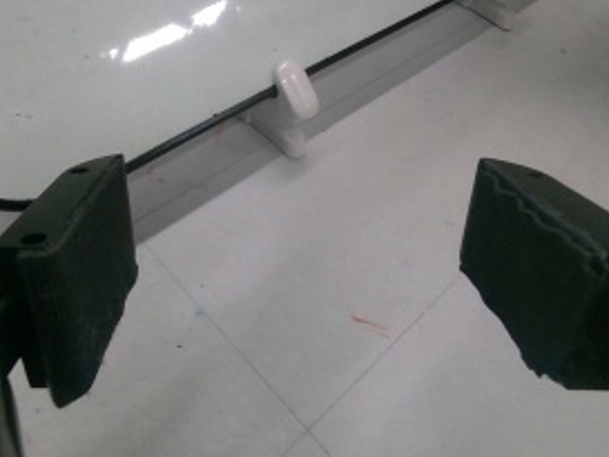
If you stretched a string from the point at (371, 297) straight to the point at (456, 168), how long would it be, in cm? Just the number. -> 7.9
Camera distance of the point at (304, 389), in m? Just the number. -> 0.147
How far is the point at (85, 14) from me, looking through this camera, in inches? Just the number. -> 5.4
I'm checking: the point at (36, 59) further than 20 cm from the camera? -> No.
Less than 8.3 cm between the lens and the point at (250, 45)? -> No.
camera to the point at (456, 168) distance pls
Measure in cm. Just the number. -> 21.5
